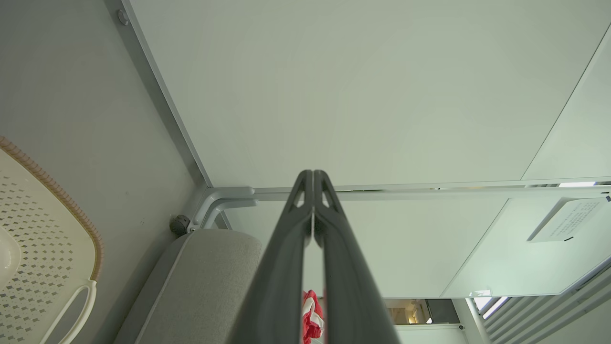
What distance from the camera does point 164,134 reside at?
28.70 inches

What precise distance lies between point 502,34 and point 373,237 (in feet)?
2.63

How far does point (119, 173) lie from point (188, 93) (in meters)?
0.27

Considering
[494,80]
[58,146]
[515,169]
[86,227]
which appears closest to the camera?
[86,227]

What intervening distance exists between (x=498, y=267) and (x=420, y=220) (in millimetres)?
593

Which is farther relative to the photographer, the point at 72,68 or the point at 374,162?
the point at 374,162

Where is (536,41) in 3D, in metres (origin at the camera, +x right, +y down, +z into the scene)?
(0.525, -0.284, 0.503)

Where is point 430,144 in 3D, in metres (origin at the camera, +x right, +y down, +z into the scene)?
(0.380, -0.065, 0.713)

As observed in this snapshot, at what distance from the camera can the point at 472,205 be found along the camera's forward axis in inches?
33.55

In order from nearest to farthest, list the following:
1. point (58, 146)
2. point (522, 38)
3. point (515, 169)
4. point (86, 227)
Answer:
point (86, 227), point (58, 146), point (522, 38), point (515, 169)

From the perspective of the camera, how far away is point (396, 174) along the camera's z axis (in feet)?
2.64

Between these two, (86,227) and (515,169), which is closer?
(86,227)

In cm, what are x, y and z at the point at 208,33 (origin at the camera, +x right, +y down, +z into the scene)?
(-22.7, -30.9, 54.1)

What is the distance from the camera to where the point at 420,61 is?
0.56 metres

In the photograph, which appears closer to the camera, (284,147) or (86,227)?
(86,227)

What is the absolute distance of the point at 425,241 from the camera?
100.3 cm

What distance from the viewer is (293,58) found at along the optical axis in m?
0.57

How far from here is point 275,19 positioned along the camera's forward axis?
0.52 meters

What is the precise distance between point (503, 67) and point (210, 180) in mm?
934

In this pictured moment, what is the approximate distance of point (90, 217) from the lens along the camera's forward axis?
48.1 cm

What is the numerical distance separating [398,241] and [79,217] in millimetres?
1038

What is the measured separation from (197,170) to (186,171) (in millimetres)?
63

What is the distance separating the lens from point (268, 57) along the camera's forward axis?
57.2 centimetres
